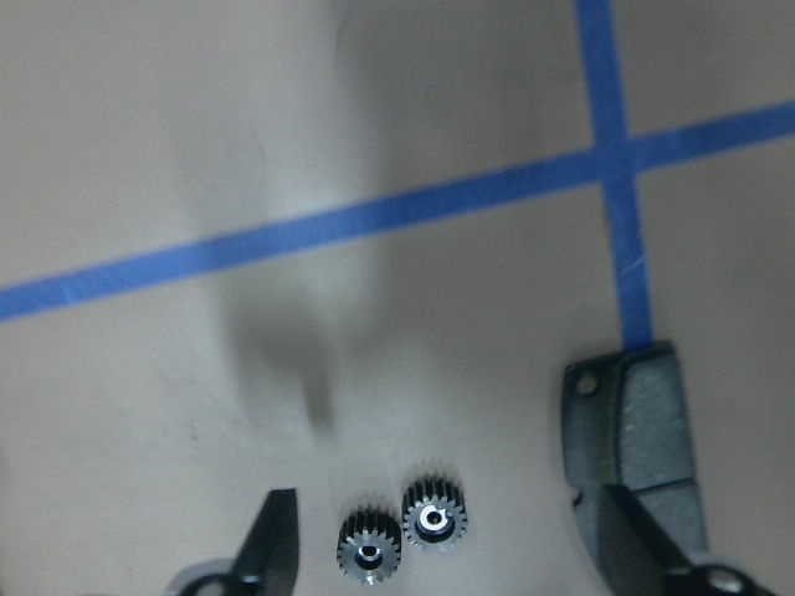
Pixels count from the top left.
Q: gripper has to go right for the small black gear at column 368, row 545? Reply YES or NO.
A: NO.
Q: The small black gear at column 368, row 545: still ahead of the fingertips after they advance 0.01 metres in the direction they face? Reply YES or NO.
A: YES.
Q: Up or down, and how much, to bring the fingers in line with the small black gear at column 368, row 545 in the wrist camera picture, in metres?
A: 0.028 metres down.
